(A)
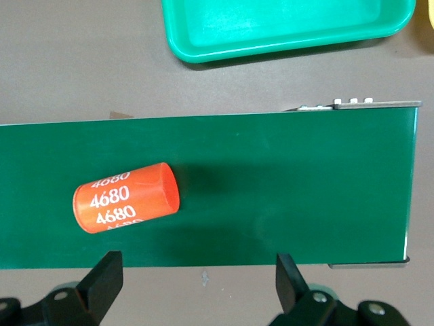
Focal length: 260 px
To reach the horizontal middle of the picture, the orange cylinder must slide right.
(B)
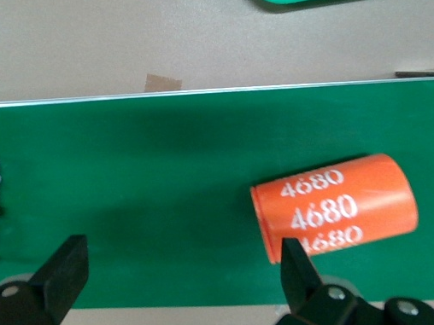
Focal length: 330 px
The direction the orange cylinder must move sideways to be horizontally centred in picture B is left.
